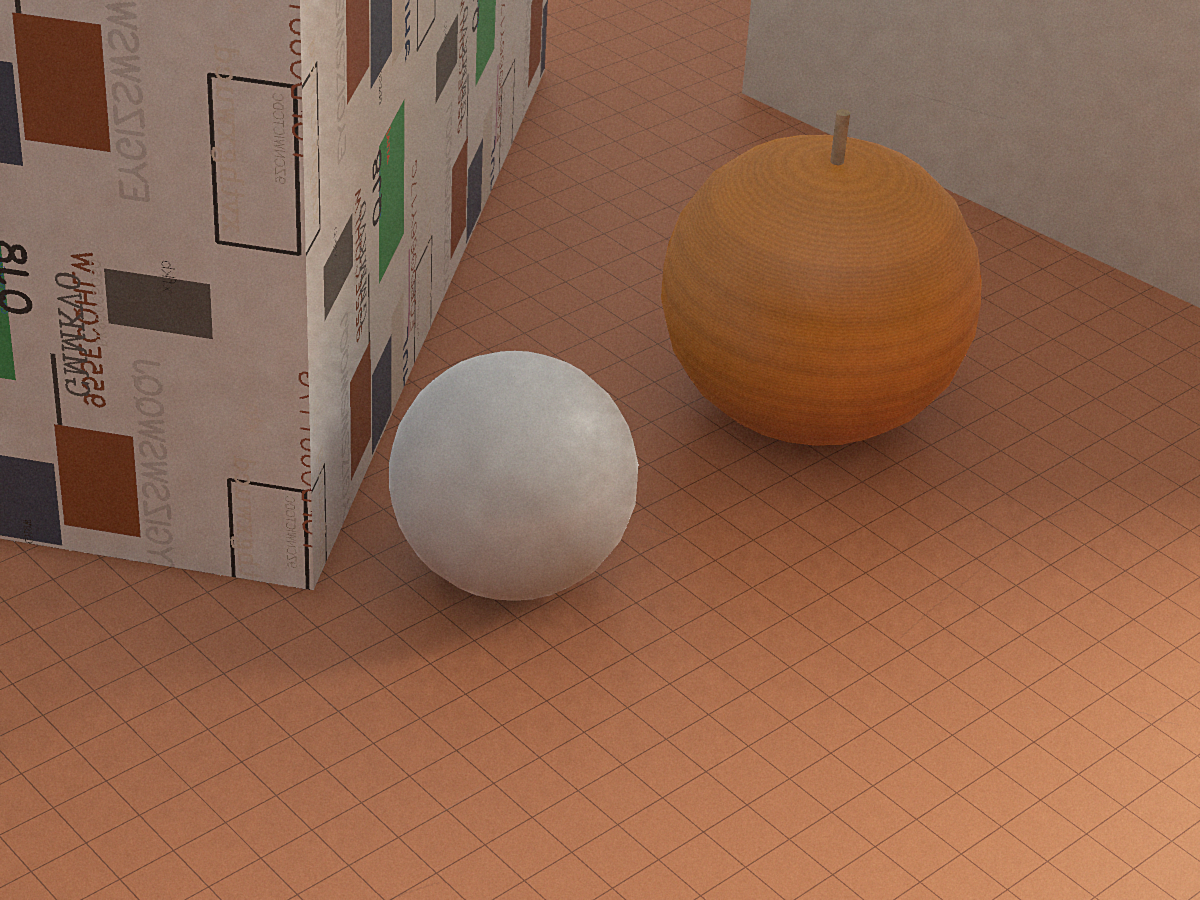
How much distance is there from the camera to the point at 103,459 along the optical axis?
0.410m

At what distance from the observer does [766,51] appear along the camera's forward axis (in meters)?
0.563

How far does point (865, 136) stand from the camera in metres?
0.553

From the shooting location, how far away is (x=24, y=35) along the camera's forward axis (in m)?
0.364

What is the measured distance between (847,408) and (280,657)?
112mm

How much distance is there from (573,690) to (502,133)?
0.562ft

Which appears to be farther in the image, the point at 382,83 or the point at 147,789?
the point at 382,83

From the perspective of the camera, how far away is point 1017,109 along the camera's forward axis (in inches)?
20.46

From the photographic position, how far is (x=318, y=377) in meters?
0.399

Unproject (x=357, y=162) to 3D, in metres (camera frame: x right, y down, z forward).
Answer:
(-0.040, -0.048, 0.402)

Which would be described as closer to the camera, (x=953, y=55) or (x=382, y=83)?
(x=382, y=83)

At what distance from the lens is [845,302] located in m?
0.426

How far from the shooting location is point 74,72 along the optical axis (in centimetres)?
36.6

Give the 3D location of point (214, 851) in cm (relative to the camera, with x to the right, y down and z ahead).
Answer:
(-5.9, 6.2, 37.0)

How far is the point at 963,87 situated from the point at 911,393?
0.115 meters

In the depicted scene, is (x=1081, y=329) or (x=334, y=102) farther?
(x=1081, y=329)

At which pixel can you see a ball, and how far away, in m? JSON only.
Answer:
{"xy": [513, 475], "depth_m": 0.393}

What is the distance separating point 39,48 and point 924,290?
0.526 feet
